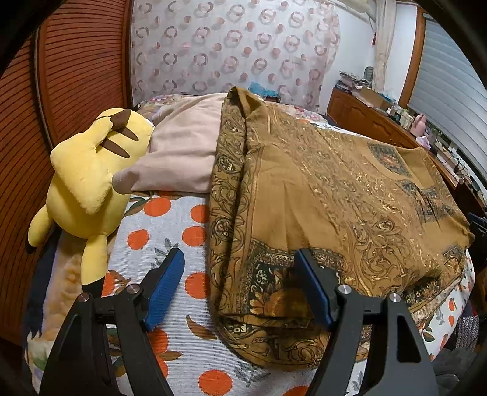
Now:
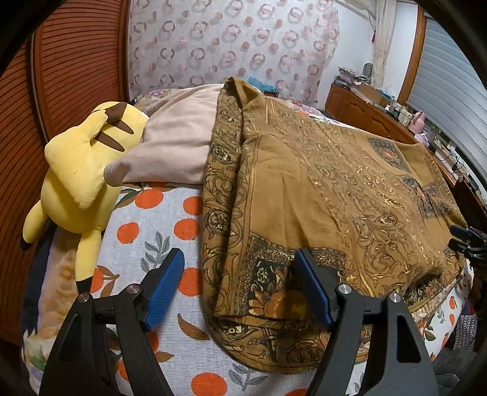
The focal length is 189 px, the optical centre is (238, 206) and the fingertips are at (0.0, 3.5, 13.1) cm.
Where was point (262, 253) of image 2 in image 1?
[261, 257]
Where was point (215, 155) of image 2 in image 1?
[221, 165]
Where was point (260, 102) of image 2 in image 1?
[262, 111]
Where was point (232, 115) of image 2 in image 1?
[236, 125]
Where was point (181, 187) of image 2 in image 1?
[188, 196]
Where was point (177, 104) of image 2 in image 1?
[183, 114]
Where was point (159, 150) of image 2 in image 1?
[167, 161]
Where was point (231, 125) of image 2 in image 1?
[235, 136]
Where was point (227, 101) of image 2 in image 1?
[231, 111]
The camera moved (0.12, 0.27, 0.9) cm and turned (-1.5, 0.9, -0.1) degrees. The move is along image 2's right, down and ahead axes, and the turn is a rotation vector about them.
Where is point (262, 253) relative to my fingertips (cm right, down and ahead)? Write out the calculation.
Same point in image 1: (261, 257)
Lens distortion: small
Corrected for the turn = (261, 257) rotated by (1.5, -0.9, 0.1) degrees = (258, 252)
Disparity in x = 258 - 262 = -4 px, too small to triangulate
Depth ≈ 10.5 cm
Right of the camera = (x - centre x) × depth / focal length = (262 - 238) × 10.5 / 189 = 1.3 cm
Down from the camera = (y - centre y) × depth / focal length = (253 - 206) × 10.5 / 189 = 2.6 cm
Offset = (right, down, depth) - fingertips = (1.3, 2.6, 10.5) - (0.0, 3.5, 13.1) = (1.3, -0.9, -2.6) cm
Between the fingers? maybe
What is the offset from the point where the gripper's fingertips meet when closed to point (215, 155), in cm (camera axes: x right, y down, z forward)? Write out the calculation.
Same point in image 1: (221, 165)
Lens distortion: small
Corrected for the turn = (221, 165) rotated by (1.5, -0.9, 0.1) degrees = (218, 160)
Disparity in y = 160 - 155 = 5 px, too small to triangulate
Depth ≈ 15.6 cm
Right of the camera = (x - centre x) × depth / focal length = (215 - 238) × 15.6 / 189 = -1.9 cm
Down from the camera = (y - centre y) × depth / focal length = (155 - 206) × 15.6 / 189 = -4.2 cm
Offset = (right, down, depth) - fingertips = (-1.9, -4.2, 15.6) - (0.0, 3.5, 13.1) = (-1.9, -7.7, 2.5) cm
Between the fingers? no
